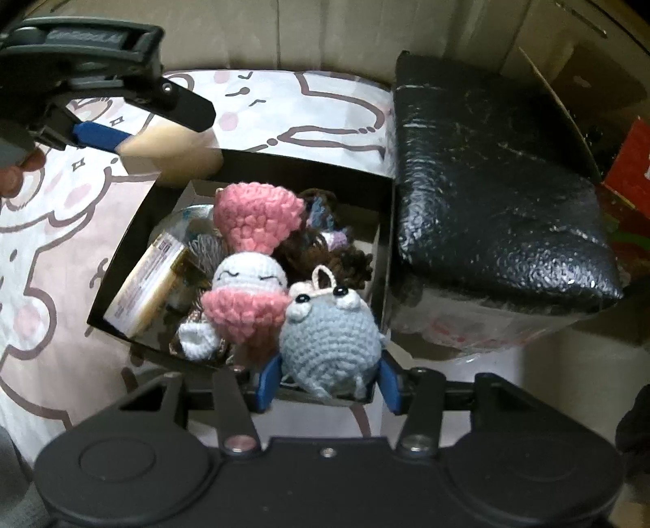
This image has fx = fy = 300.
Which one is more distant from the lens: the surface at (349,254) or the surface at (120,311)? the surface at (349,254)
Please compute the straight-line distance between the surface at (223,198) and the surface at (431,40). 39.6 cm
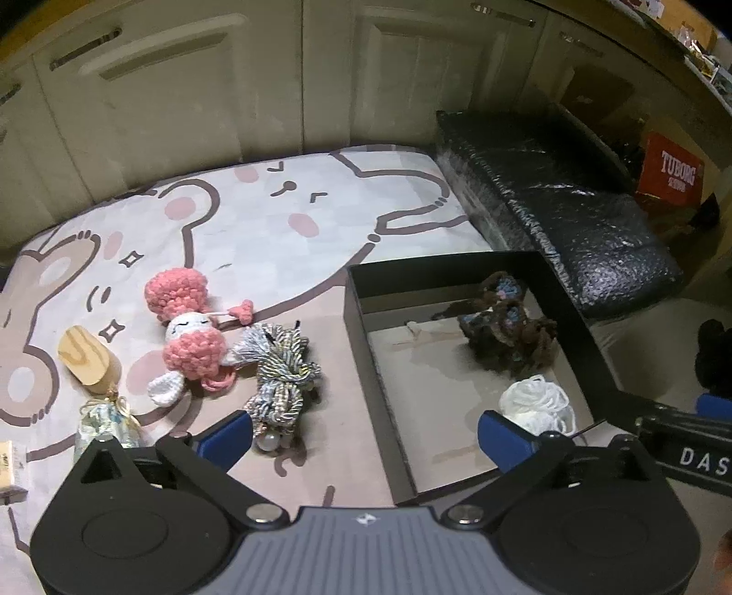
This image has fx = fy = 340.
Which one is more distant from the lens: the surface at (325,96) or the surface at (177,106)? the surface at (325,96)
Please compute the straight-line distance between the surface at (185,129) and the surface at (278,91). 13.5 cm
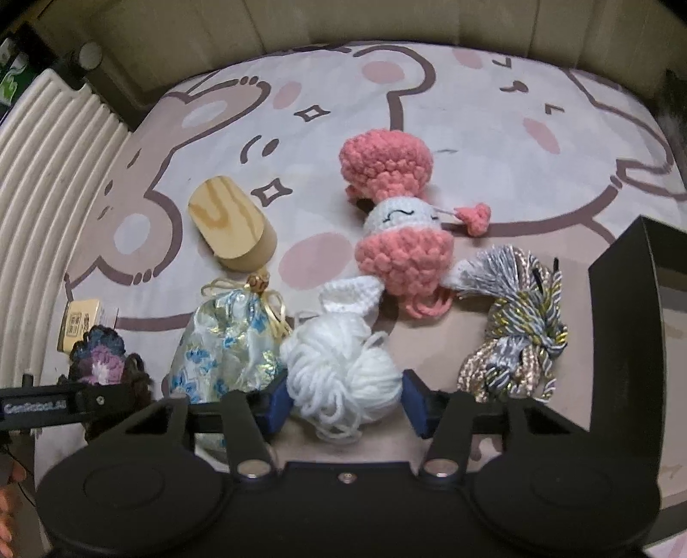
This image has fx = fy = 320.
Which one is more distant from the lens: the surface at (242,387) or the surface at (493,223)? the surface at (493,223)
Please compute the straight-line distance between the surface at (484,235) and the surface at (242,387). 17.8 cm
